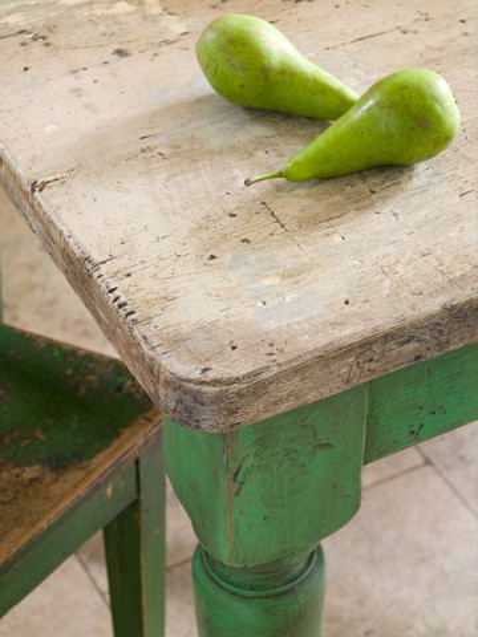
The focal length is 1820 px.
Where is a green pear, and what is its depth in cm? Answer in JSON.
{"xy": [381, 130], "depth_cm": 101.4}
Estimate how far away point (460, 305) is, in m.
0.942
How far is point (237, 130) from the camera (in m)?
1.073
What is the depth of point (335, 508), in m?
1.015
